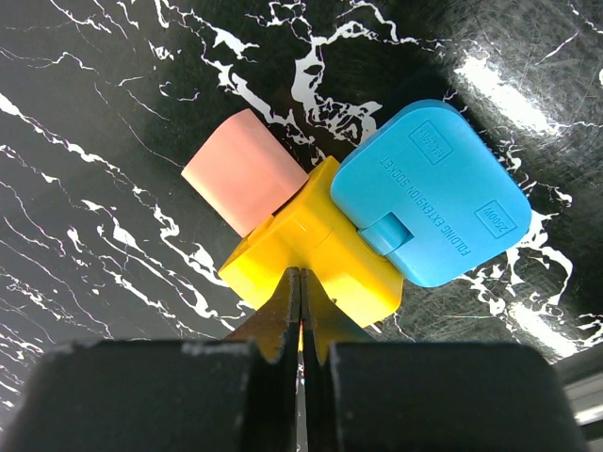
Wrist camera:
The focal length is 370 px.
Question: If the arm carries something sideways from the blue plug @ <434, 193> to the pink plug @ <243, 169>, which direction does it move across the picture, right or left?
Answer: Left.

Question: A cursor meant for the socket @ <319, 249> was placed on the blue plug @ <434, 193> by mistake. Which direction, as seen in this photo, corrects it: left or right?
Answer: Left.

